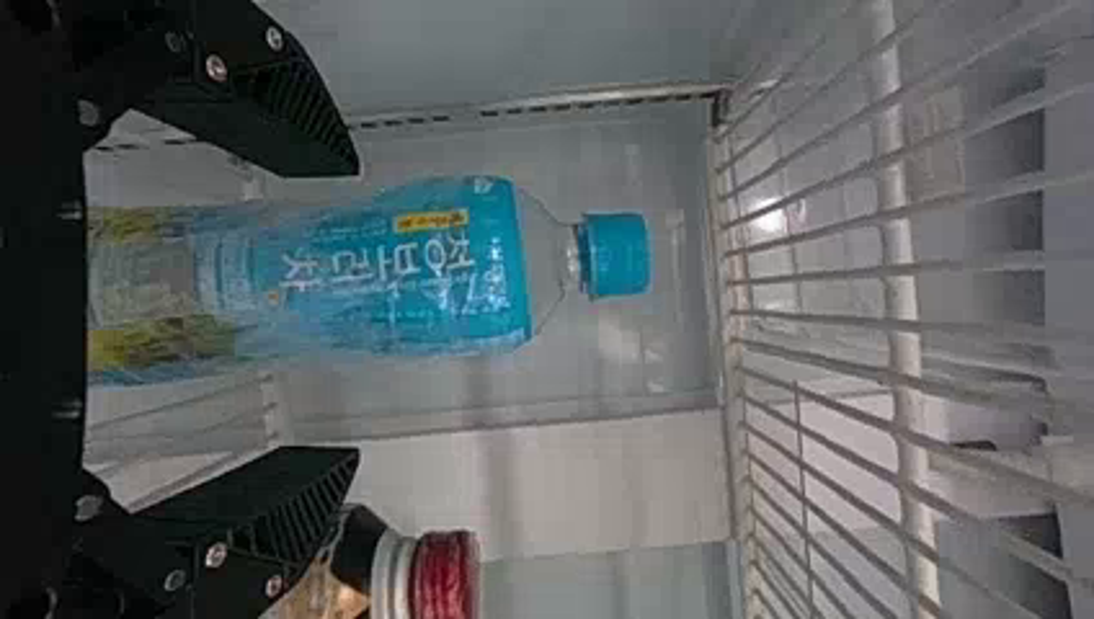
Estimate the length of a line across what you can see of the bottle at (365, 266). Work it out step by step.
Real size ≈ 5.0 cm
Edges: (360, 203), (373, 352)
Size in pixels = √((373 - 360)² + (352 - 203)²) = 150 px
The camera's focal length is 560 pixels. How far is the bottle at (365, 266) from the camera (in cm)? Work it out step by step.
Distance from the camera = focal length · real size / size in pixels = 560 · 5.0 / 150 = 18.7 cm
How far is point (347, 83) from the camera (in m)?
0.277
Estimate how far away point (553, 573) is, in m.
0.361
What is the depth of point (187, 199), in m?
0.277
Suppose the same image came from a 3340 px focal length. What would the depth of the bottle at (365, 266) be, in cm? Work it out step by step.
Distance from the camera = focal length · real size / size in pixels = 3340 · 5.0 / 150 = 111.3 cm
